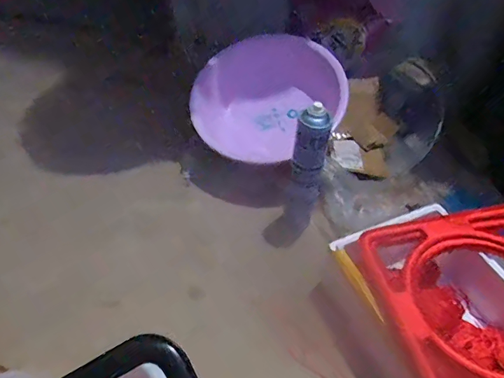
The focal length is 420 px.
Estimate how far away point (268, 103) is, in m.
1.04
